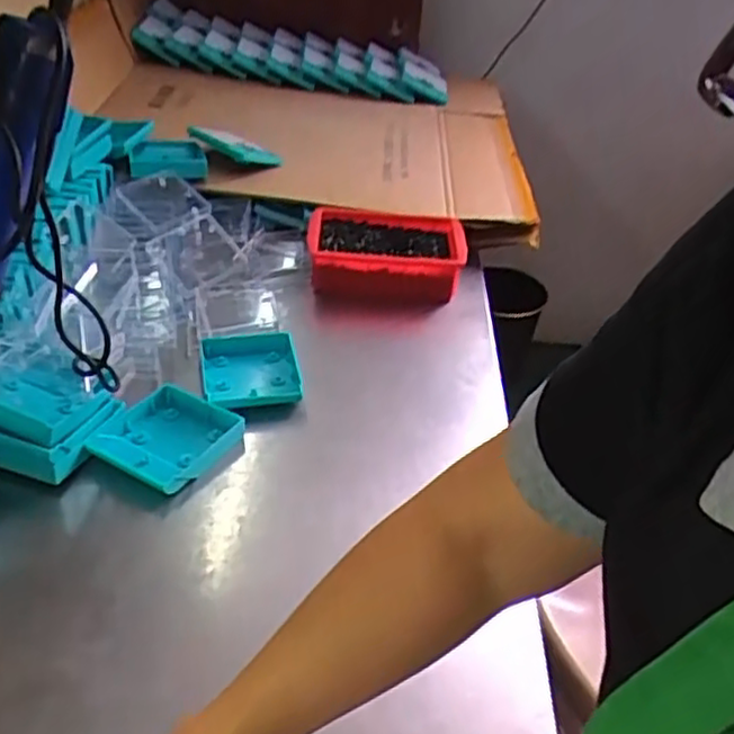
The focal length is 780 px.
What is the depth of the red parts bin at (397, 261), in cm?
108.3
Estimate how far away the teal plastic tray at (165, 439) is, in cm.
77.5
